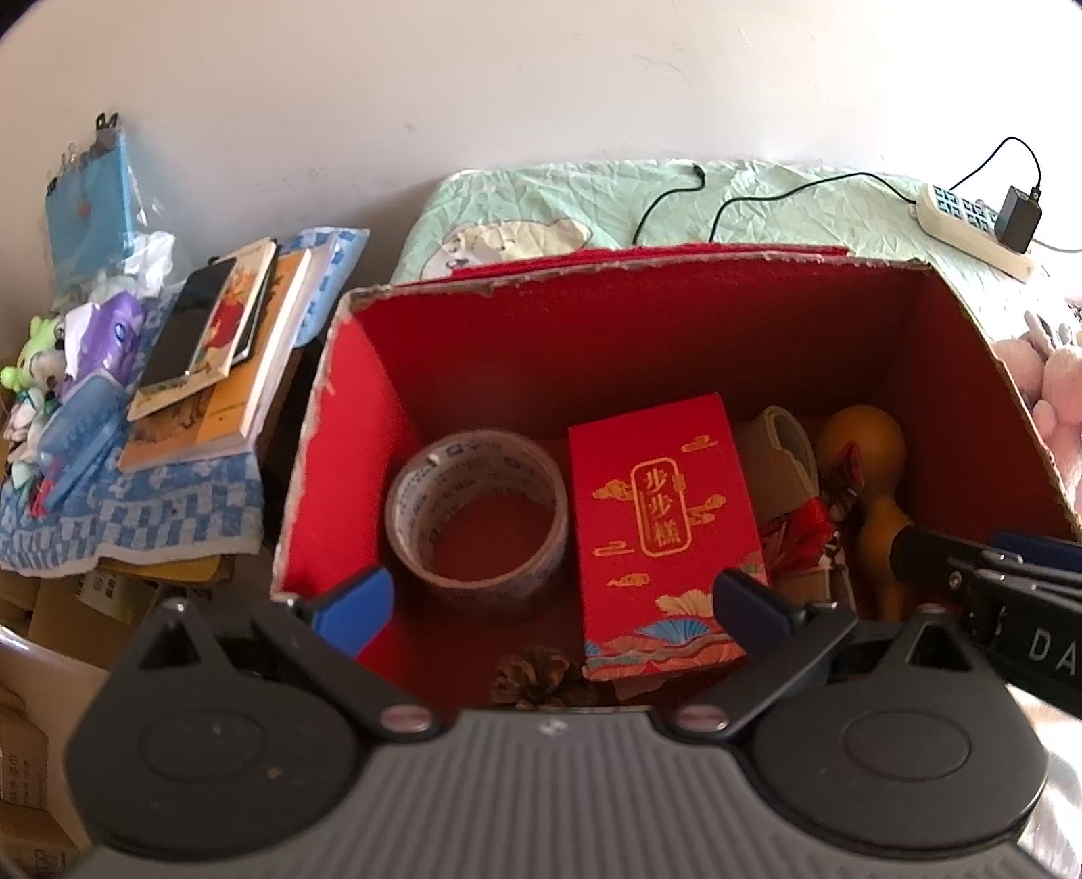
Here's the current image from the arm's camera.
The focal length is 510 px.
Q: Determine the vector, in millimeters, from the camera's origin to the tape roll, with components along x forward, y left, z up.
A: 259, 47, -9
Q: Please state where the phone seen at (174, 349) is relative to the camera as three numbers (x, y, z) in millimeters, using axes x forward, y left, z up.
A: 371, 364, 95
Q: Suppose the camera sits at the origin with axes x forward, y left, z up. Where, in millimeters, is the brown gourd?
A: 231, -164, 12
